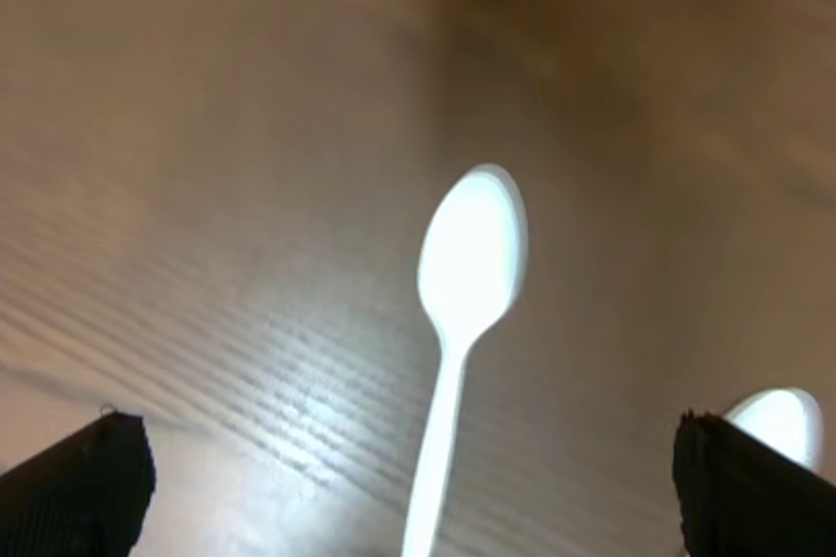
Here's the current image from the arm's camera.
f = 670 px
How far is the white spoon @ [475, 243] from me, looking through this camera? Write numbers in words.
ten inches
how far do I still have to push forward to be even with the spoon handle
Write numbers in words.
five inches
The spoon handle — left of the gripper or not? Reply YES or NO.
NO
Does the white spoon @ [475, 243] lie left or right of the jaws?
right
